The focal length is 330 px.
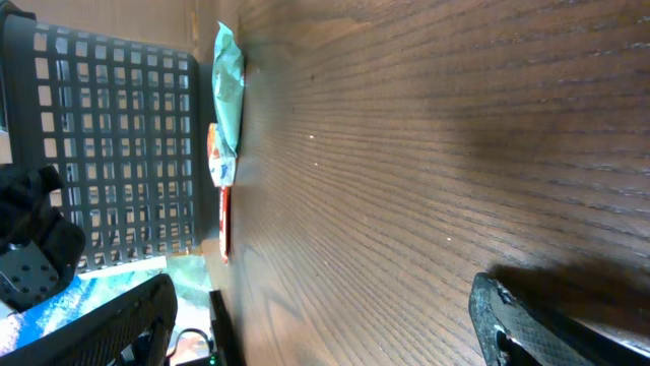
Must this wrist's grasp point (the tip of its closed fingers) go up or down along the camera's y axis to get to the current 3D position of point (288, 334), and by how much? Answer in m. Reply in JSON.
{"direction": "down", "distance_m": 0.090}

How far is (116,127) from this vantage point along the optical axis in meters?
0.516

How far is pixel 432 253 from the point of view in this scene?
11.3 centimetres

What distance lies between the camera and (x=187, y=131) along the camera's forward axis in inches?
22.59

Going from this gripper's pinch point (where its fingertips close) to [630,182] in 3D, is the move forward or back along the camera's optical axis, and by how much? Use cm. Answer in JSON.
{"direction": "back", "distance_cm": 3.2}

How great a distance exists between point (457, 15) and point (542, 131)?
0.045 metres

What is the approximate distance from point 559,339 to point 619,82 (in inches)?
2.00

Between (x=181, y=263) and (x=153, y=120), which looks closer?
(x=153, y=120)

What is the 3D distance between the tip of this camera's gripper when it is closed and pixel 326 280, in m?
0.103

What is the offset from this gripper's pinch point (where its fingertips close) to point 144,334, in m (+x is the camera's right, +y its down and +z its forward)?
(-0.042, 0.002, -0.017)

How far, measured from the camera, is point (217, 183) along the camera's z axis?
0.445 m

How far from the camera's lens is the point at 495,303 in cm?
8.4

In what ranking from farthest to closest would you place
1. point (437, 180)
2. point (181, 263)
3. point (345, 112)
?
point (181, 263) > point (345, 112) > point (437, 180)

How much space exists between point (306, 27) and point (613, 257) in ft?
0.621

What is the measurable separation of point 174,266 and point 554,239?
1.153 meters

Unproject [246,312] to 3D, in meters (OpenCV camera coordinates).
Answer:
(-0.098, 0.170, 0.427)

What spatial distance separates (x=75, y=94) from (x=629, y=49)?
0.603 metres

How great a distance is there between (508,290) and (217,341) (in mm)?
542

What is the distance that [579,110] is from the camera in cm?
7.0

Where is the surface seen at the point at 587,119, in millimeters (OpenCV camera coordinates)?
(56, -13, 69)

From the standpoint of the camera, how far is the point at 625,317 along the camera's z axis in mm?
65

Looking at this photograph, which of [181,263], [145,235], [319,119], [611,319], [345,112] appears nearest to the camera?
[611,319]

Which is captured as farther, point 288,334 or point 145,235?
point 145,235

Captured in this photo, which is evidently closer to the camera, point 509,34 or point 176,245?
point 509,34

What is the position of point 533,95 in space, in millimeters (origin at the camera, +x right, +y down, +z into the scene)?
(51, -21, 79)

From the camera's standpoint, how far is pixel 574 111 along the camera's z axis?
0.071 meters

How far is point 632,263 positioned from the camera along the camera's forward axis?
63mm
